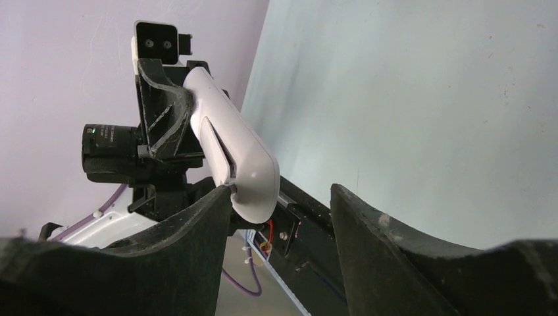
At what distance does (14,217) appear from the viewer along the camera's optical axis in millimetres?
596

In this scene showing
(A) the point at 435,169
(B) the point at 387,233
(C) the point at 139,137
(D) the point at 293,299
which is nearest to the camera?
(B) the point at 387,233

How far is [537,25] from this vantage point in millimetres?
234

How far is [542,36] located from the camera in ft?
0.75

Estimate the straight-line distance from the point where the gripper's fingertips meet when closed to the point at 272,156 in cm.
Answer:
1.9

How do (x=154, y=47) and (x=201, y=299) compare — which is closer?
(x=201, y=299)

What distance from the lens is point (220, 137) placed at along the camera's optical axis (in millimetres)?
173

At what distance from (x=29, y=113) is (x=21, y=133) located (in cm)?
4.3

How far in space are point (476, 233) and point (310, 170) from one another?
0.806 ft

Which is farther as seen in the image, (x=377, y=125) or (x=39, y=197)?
(x=39, y=197)

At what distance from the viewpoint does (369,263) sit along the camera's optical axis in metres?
0.09

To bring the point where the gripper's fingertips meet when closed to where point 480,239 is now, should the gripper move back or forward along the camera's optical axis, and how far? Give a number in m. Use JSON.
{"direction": "forward", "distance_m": 0.097}

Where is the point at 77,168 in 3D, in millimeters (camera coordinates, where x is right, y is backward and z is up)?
(-458, -629, -20)

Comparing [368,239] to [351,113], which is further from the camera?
[351,113]

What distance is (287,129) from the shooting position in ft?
1.73

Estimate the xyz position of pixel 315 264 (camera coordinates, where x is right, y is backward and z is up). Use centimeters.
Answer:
(5.0, -41.2, -15.3)

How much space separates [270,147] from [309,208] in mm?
169

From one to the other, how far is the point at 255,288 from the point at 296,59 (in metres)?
0.44

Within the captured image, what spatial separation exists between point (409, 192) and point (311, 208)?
173mm

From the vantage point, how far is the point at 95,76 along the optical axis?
1.969 feet

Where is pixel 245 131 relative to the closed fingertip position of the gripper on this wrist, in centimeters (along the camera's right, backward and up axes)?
(-2.0, -1.5, 3.3)

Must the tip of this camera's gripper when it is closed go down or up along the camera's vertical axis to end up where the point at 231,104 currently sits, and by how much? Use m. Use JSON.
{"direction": "up", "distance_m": 0.054}

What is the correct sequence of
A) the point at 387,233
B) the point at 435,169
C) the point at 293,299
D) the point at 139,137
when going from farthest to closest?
the point at 293,299 → the point at 139,137 → the point at 435,169 → the point at 387,233

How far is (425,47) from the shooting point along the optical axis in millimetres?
315

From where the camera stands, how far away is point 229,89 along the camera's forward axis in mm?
759

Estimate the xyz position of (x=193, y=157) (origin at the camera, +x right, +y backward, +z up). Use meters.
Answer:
(-0.084, -0.272, 0.002)

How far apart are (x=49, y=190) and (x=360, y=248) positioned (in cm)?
74.8
